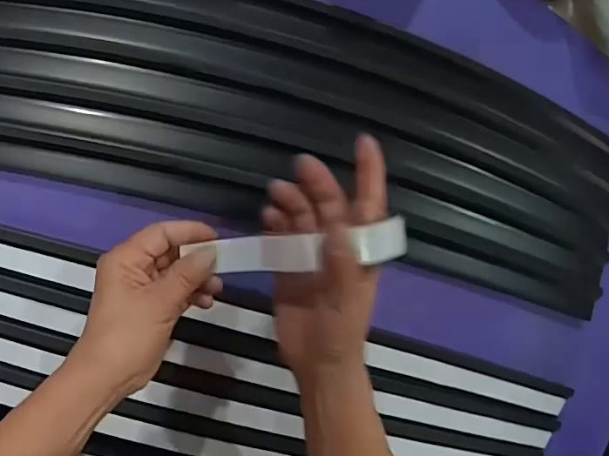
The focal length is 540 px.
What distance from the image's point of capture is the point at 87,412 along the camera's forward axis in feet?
0.901

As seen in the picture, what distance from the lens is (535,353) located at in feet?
1.813

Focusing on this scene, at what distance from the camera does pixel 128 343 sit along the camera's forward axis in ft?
0.929

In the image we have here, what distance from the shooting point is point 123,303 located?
28.8 centimetres

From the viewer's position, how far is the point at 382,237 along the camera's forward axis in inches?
12.82

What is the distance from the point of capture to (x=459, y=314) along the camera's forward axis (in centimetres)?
52.6

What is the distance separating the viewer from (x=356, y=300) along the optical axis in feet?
0.956
